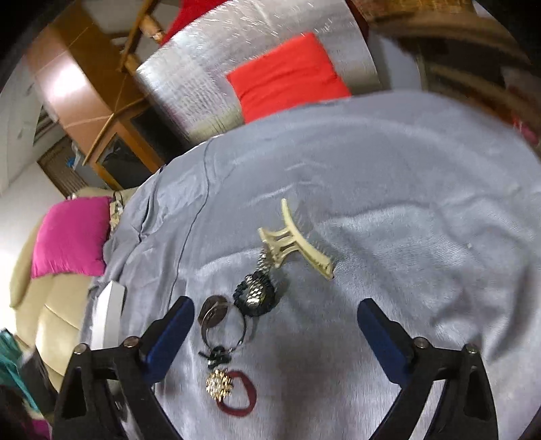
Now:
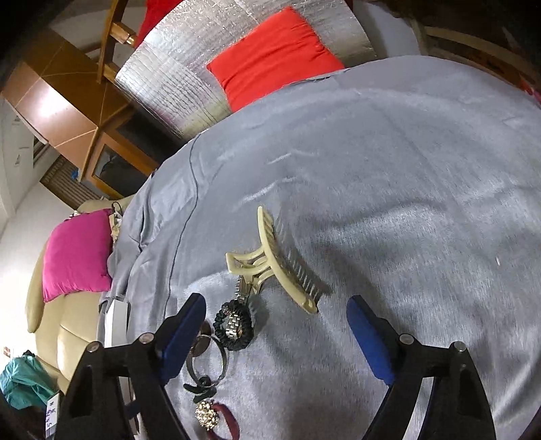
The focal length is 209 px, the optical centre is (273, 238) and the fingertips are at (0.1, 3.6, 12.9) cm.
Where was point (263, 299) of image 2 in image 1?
[284, 270]
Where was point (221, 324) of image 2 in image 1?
[241, 295]
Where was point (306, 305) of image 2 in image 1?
[324, 272]
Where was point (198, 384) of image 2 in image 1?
[212, 353]
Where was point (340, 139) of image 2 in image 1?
[348, 156]
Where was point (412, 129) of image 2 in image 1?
[407, 153]
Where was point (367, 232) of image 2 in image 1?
[370, 220]
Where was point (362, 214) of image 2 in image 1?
[367, 208]
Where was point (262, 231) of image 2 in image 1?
[287, 215]
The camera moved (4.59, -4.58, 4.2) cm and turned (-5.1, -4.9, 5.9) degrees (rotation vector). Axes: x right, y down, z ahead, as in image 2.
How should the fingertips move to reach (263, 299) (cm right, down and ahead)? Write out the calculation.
Same point in image 1: (284, 270)
Lens distortion: small
Corrected for the turn = (284, 270) rotated by (5.1, 4.9, -5.9) degrees = (304, 249)
Shift in y = 249 - 299 = -50 px
Pixels from centre = 249 - 238 = 11 px
Depth = (focal length * move down - pixels from centre * move ahead) / shift = (209 * (-4.58) - 11 * 4.2) / (-50) = (-957.22 - 46.2) / (-50) = -1003.42 / (-50) = 20.1 cm
Right of the camera: about -1.1 cm
Down from the camera: about 6.0 cm
Offset = (right, down, depth) - fingertips = (-1.1, 6.0, 20.1) - (0.1, 3.6, 12.9) = (-1.2, 2.4, 7.2) cm
Between the fingers? no
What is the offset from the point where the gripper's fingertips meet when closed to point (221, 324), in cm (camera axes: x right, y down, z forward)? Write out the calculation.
Same point in image 1: (241, 295)
Lens distortion: too large to triangulate
Estimated depth: about 20.8 cm
Right of the camera: about -5.6 cm
Down from the camera: about 9.3 cm
Offset = (right, down, depth) - fingertips = (-5.6, 9.3, 20.8) - (0.1, 3.6, 12.9) = (-5.7, 5.7, 7.9) cm
Between the fingers? no
